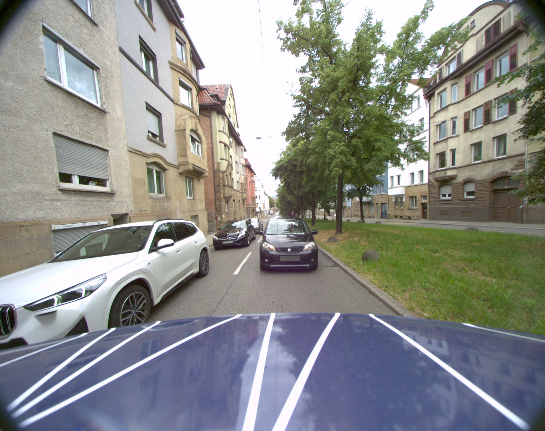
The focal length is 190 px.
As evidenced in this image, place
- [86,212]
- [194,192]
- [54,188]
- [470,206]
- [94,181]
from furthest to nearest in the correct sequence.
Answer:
[470,206], [194,192], [94,181], [86,212], [54,188]

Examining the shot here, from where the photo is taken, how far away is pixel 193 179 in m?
15.6

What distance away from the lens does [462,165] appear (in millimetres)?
18876

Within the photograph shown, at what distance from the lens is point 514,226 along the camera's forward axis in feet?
44.5

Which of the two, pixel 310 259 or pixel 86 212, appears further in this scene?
pixel 86 212

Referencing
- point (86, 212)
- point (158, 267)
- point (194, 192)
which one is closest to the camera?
point (158, 267)

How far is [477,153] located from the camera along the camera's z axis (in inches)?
706

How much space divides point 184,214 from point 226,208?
10.5 meters

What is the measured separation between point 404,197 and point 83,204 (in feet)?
109

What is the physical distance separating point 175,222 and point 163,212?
1266 millimetres

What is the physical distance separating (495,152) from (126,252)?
25.8m

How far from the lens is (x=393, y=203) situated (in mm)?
30520

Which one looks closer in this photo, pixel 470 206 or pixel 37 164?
pixel 37 164

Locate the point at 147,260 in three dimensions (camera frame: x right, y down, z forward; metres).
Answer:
(-2.09, 0.71, 3.18)

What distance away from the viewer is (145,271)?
2995 mm

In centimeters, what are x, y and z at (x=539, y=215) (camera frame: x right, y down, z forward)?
(1860, -14, 1336)

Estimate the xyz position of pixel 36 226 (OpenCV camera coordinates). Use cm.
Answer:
(-650, 24, 524)

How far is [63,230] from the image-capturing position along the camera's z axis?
5.82 meters

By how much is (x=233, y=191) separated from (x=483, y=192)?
2555 cm

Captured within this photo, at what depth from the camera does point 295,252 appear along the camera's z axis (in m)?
5.16

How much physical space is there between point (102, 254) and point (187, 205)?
10560mm

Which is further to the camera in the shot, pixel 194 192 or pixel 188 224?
pixel 194 192

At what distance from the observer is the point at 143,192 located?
9494mm
